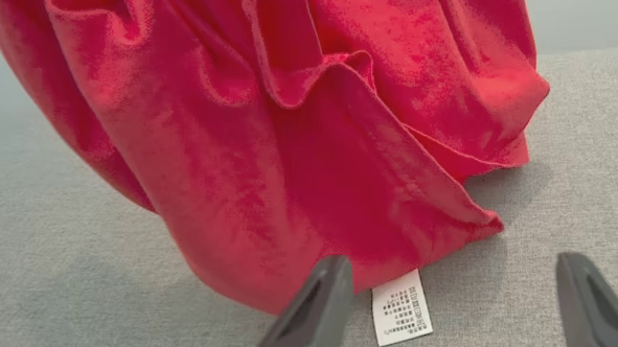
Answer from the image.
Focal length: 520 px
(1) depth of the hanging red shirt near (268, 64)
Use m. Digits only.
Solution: 0.175
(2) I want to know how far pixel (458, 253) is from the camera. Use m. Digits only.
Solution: 0.257
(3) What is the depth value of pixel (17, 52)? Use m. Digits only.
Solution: 0.174
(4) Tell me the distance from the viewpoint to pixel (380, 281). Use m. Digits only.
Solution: 0.238
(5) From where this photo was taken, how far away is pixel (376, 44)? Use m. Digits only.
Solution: 0.208
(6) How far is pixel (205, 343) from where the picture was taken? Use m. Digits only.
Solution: 0.264
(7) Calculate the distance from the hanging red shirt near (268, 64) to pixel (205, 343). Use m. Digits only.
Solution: 0.152
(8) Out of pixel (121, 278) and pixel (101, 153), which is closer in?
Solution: pixel (101, 153)
